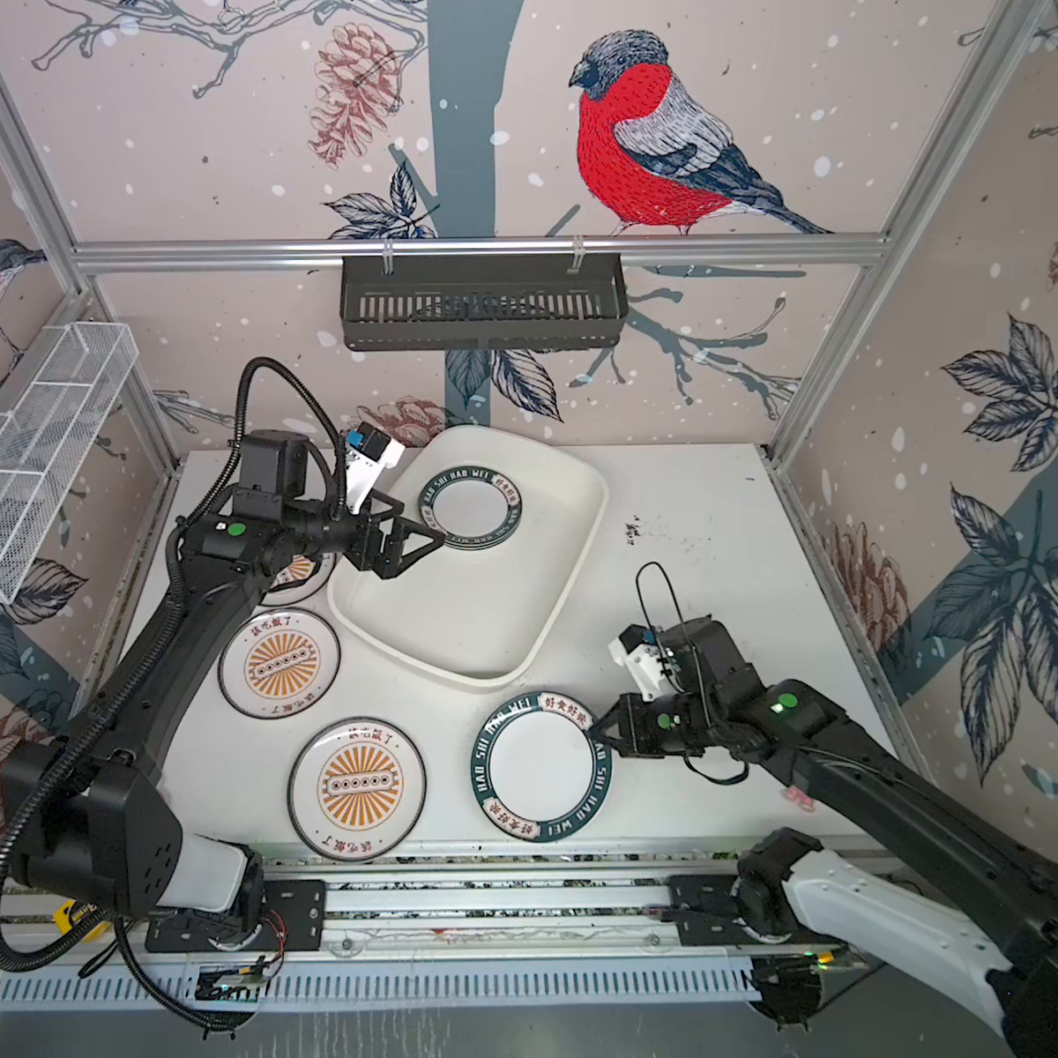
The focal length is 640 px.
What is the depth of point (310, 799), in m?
0.833
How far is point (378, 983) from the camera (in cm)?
71.4
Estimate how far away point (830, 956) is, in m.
0.709
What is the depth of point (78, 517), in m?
0.995
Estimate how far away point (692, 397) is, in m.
1.188
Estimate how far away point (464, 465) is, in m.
1.181
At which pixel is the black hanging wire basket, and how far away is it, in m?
(423, 308), 1.069 m
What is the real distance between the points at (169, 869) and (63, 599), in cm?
62.8
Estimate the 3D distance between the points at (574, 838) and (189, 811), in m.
0.487
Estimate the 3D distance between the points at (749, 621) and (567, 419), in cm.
47.9
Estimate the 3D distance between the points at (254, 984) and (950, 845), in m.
0.687
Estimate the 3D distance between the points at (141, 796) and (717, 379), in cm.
110.0
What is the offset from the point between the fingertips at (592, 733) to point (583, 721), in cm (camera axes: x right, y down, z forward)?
-0.8, -1.1, 1.2
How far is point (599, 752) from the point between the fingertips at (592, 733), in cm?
2.4
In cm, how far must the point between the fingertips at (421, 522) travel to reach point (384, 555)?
10.0
